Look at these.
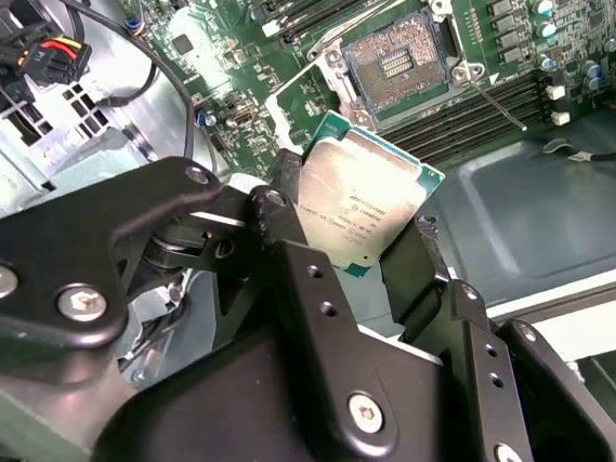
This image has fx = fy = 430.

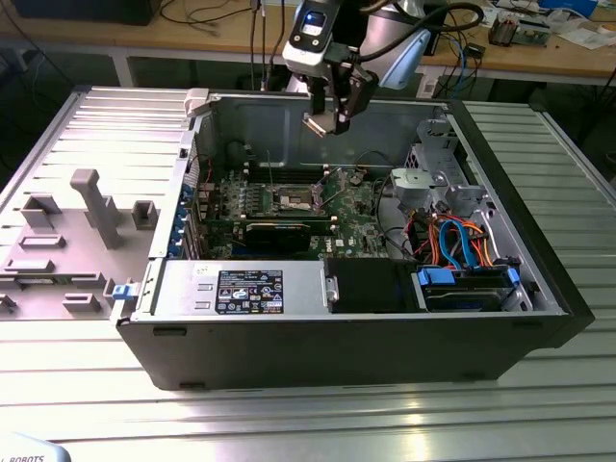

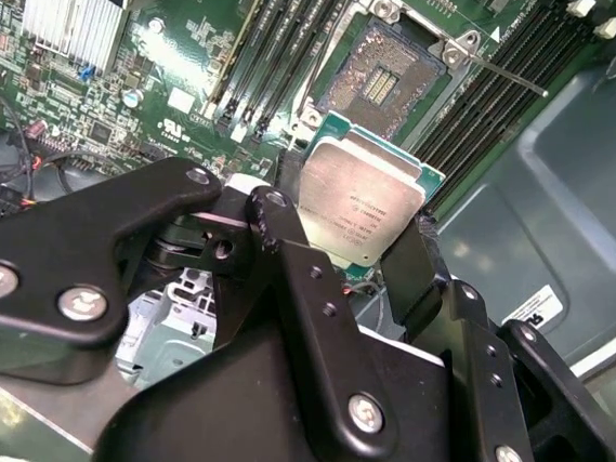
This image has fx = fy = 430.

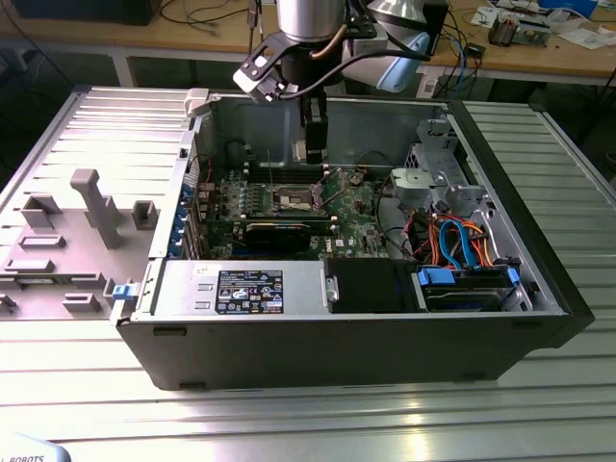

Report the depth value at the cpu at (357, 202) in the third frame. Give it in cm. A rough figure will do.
14 centimetres
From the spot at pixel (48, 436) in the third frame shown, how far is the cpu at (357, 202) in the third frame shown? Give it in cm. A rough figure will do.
11 centimetres
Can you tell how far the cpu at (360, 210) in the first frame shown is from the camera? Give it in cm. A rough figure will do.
15 centimetres
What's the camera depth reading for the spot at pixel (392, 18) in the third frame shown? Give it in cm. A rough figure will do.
22 centimetres
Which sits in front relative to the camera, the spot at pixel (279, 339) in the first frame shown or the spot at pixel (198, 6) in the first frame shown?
The spot at pixel (279, 339) in the first frame shown
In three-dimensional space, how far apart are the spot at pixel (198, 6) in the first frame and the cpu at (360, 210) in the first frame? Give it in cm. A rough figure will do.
20 centimetres
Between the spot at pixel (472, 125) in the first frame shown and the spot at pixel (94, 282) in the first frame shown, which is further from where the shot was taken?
The spot at pixel (472, 125) in the first frame shown
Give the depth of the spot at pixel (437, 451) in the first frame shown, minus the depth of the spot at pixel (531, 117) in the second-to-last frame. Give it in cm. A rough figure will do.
-18 centimetres
